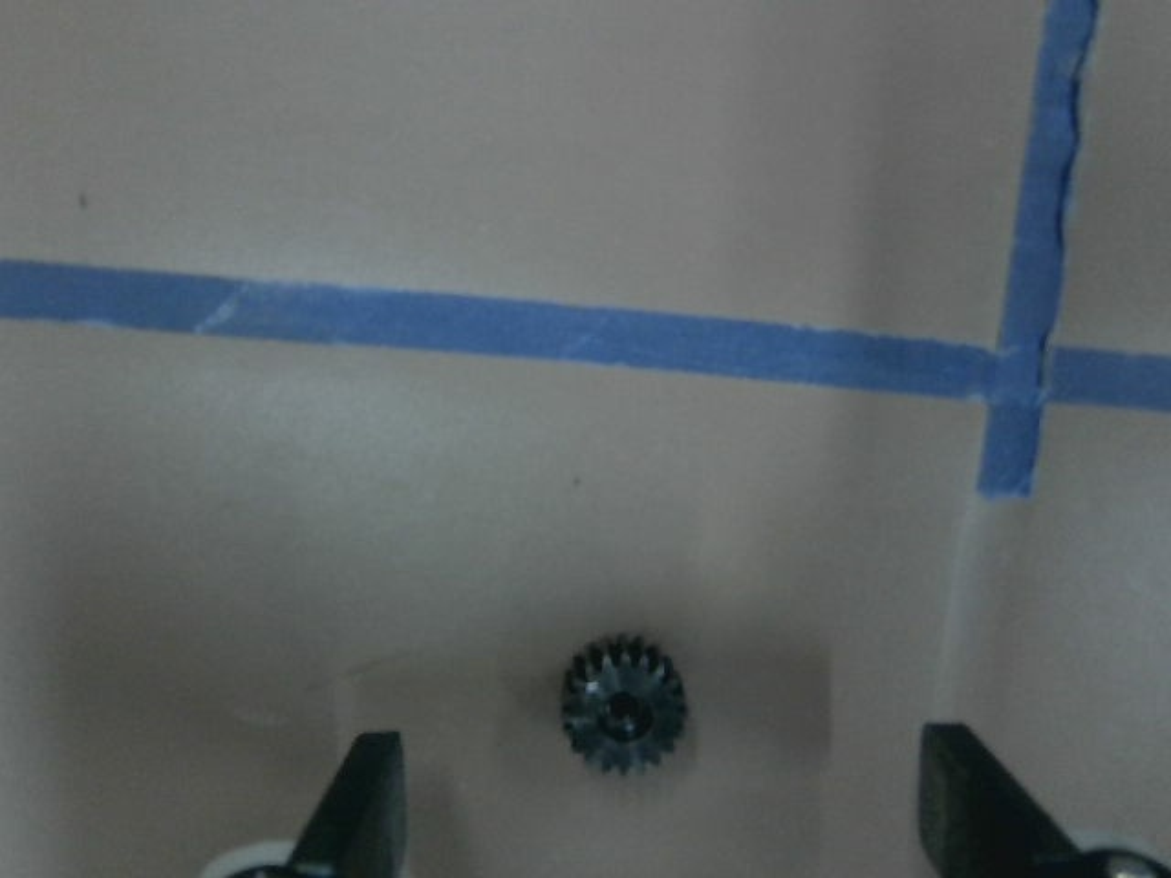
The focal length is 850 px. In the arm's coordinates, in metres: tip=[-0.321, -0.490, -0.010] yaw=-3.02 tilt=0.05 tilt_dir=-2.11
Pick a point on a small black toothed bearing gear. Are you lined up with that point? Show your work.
Small black toothed bearing gear: at (624, 708)
Where the gripper would land: (656, 746)
Error right in the picture ~ -0.007 m
Error up in the picture ~ 0.011 m
Picture right, in the arm's axes = (cos(yaw), sin(yaw)) = (cos(-3.02), sin(-3.02)) = (-0.993, -0.121)
Picture up, in the arm's axes = (-sin(yaw), cos(yaw)) = (0.121, -0.993)
Move = error right * picture right + error up * picture up = -0.007 * (-0.993, -0.121) + 0.011 * (0.121, -0.993) = (0.008, -0.010) m
Goal = tip + move = (-0.321, -0.490) + (0.008, -0.010) = (-0.313, -0.500) m
Length of the move = sqrt(0.008**2 + (-0.010)**2) = 0.013 m
Lined up (within 0.02 m)? 0.013 < 0.02, so yes
